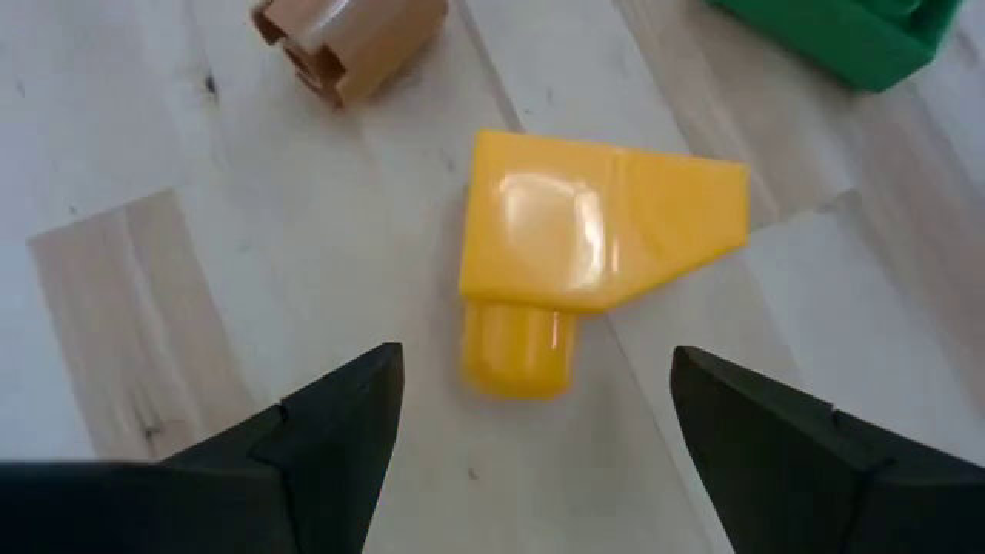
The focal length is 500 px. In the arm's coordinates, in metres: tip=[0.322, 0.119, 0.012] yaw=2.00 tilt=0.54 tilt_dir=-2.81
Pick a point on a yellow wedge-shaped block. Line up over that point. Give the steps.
Yellow wedge-shaped block: at (601, 223)
Spot straight below the gripper: (540, 364)
Offset right in the picture ≈ 0.012 m
Offset up in the picture ≈ 0.030 m
Picture right, in the arm's axes = (cos(yaw), sin(yaw)) = (cos(2.00), sin(2.00)) = (-0.416, 0.909)
Picture up, in the arm's axes = (-sin(yaw), cos(yaw)) = (-0.909, -0.416)
Move = offset right · picture right + offset up · picture up = 0.012 · (-0.416, 0.909) + 0.030 · (-0.909, -0.416) = (-0.032, -0.002) m
New position = tip + move = (0.322, 0.119) + (-0.032, -0.002) = (0.290, 0.117) m
Distance to move = √((-0.032)² + (-0.002)²) = 0.032 m
Lined up before the move (within 0.02 m)? 0.032 ≥ 0.02, so no
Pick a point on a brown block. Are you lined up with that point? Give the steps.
Brown block: at (351, 37)
Spot straight below the gripper: (540, 364)
Offset right in the picture ≈ -0.044 m
Offset up in the picture ≈ 0.076 m
Picture right, in the arm's axes = (cos(yaw), sin(yaw)) = (cos(2.00), sin(2.00)) = (-0.416, 0.909)
Picture up, in the arm's axes = (-sin(yaw), cos(yaw)) = (-0.909, -0.416)
Move = offset right · picture right + offset up · picture up = -0.044 · (-0.416, 0.909) + 0.076 · (-0.909, -0.416) = (-0.051, -0.072) m
New position = tip + move = (0.322, 0.119) + (-0.051, -0.072) = (0.271, 0.047) m
Distance to move = √((-0.051)² + (-0.072)²) = 0.088 m
Lined up (within 0.02 m)? 0.088 ≥ 0.02, so no
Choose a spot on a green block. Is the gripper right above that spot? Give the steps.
Green block: at (854, 36)
Spot straight below the gripper: (540, 364)
Offset right in the picture ≈ 0.091 m
Offset up in the picture ≈ 0.090 m
Picture right, in the arm's axes = (cos(yaw), sin(yaw)) = (cos(2.00), sin(2.00)) = (-0.416, 0.909)
Picture up, in the arm's axes = (-sin(yaw), cos(yaw)) = (-0.909, -0.416)
Move = offset right · picture right + offset up · picture up = 0.091 · (-0.416, 0.909) + 0.090 · (-0.909, -0.416) = (-0.120, 0.045) m
New position = tip + move = (0.322, 0.119) + (-0.120, 0.045) = (0.202, 0.164) m
Distance to move = √((-0.120)² + 0.045²) = 0.128 m
Lined up (within 0.02 m)? 0.128 ≥ 0.02, so no
